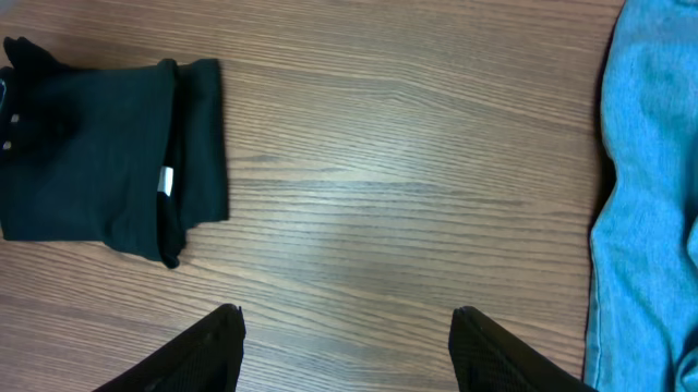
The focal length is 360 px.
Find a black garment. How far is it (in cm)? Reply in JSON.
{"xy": [112, 124], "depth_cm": 35.2}
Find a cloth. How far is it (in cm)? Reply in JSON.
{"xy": [644, 306], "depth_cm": 34.0}
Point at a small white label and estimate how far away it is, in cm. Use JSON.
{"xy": [166, 170], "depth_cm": 35.0}
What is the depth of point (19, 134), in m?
0.276
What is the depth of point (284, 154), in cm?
36.9
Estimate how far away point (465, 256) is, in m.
0.360
